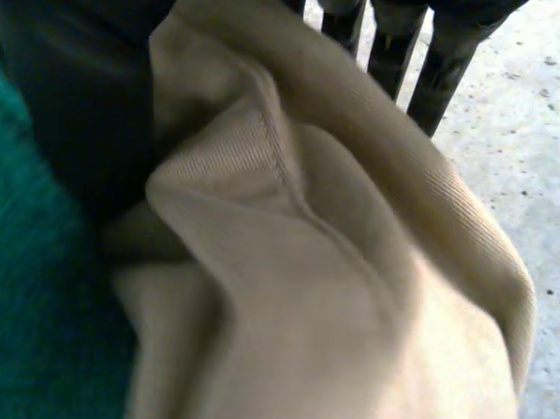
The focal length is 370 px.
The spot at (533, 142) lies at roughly 20.7 inches from the camera.
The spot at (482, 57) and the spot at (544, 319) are 15.6 inches apart.
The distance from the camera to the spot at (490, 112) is 21.8 inches.
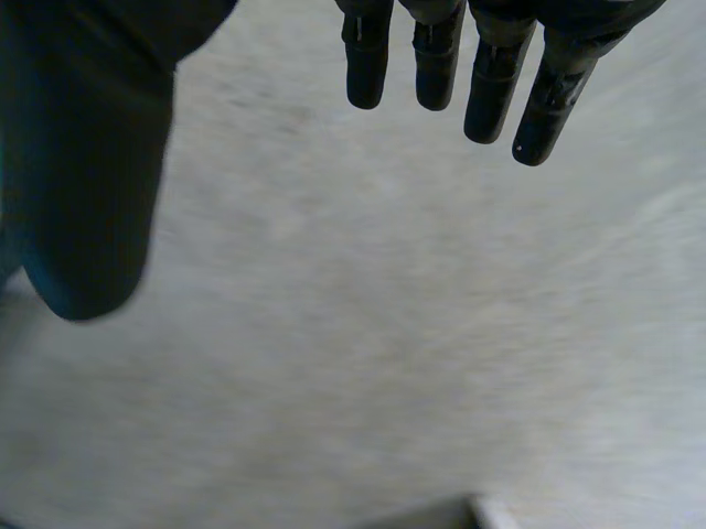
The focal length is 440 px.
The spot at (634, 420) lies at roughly 36.6 inches from the camera.
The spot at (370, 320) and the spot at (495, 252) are 9.3 inches apart.
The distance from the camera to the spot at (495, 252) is 28.3 inches.
